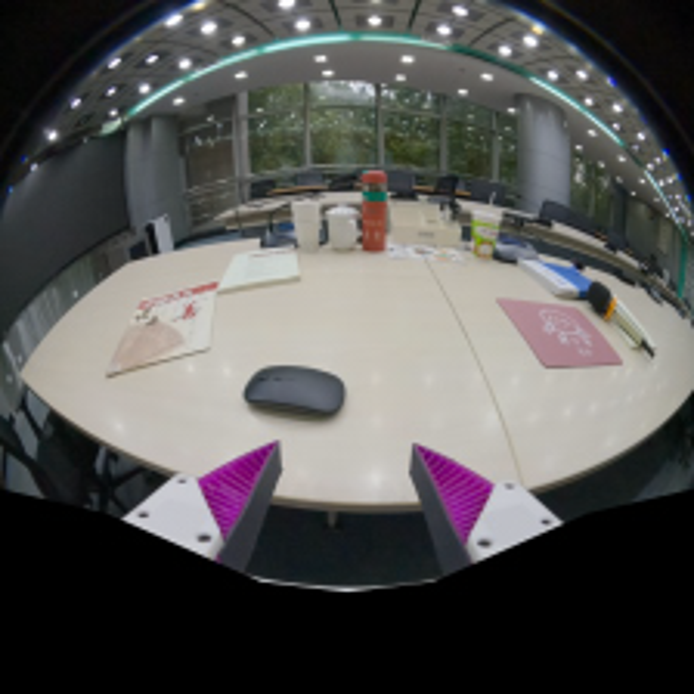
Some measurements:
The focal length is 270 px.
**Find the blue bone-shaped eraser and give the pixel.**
not found

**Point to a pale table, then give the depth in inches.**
373,326, 15.9 inches

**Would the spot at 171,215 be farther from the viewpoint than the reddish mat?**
yes

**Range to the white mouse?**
no white mouse visible

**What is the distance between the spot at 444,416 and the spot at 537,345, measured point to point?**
9.2 inches

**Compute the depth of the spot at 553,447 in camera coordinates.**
8.4 inches

